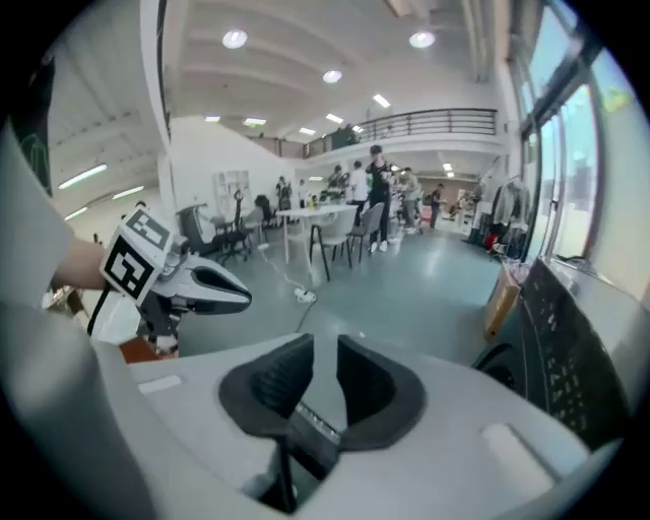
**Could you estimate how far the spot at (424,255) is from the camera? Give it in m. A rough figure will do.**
2.38 meters

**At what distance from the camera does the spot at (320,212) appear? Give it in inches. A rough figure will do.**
68 inches

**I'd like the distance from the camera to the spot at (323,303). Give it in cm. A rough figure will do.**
140 centimeters

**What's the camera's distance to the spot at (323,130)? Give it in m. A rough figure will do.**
4.76 meters

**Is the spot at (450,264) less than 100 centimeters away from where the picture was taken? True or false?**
false

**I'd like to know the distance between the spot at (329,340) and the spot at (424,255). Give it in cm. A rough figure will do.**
223 centimeters

